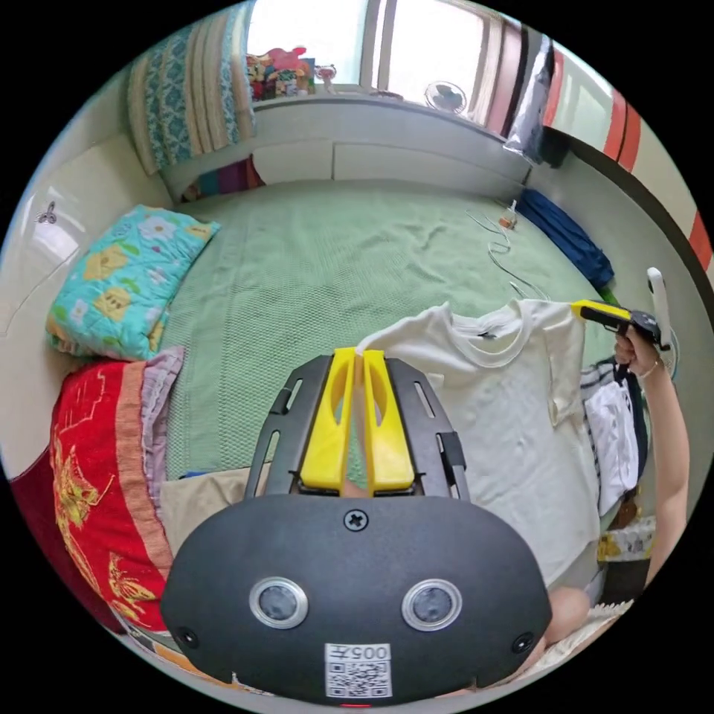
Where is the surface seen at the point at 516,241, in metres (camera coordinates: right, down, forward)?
(0.787, -0.608, 0.775)

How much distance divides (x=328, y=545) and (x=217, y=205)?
51.20 inches

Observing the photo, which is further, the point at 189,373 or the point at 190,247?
the point at 190,247

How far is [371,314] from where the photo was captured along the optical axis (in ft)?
1.476

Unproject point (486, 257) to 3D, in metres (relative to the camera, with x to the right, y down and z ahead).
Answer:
(0.473, -0.391, 0.645)

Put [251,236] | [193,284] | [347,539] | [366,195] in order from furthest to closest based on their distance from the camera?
1. [366,195]
2. [251,236]
3. [193,284]
4. [347,539]

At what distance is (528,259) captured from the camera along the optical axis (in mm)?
699

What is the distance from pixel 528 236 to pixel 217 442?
5.266 feet

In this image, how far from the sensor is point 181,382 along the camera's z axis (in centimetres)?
34.5

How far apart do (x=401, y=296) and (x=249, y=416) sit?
418 mm

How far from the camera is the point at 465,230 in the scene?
0.738 meters

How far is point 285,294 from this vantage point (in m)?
0.470

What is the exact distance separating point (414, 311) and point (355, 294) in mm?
143

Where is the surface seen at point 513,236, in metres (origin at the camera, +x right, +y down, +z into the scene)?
(0.793, -0.648, 0.796)

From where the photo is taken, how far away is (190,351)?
379 millimetres

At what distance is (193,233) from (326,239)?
48.5 cm

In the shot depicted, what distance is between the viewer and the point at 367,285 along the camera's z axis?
492mm

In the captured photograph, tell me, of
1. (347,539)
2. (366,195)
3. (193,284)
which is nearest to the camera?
(347,539)

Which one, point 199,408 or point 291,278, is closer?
point 199,408

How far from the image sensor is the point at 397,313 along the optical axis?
45.4 centimetres

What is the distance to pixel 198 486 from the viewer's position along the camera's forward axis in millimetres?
209

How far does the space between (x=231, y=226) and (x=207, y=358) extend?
1.982 feet

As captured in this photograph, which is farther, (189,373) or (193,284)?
(193,284)
